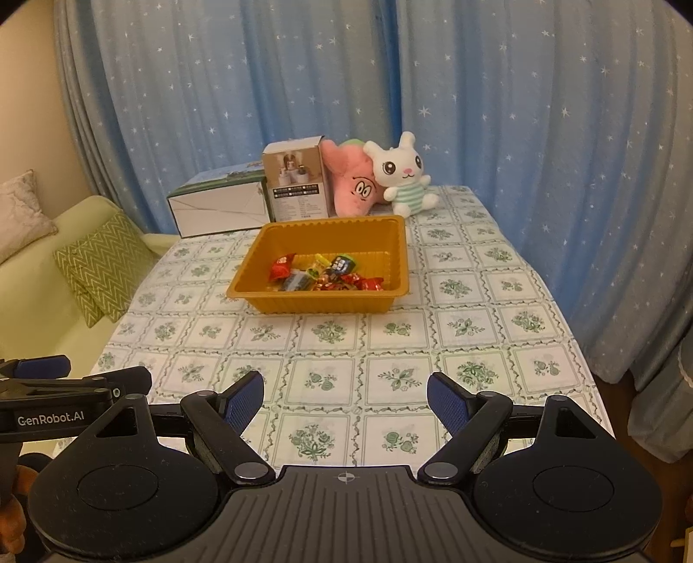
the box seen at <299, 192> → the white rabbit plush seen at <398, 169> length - 229 mm
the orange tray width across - 267 mm
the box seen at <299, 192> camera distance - 708 mm
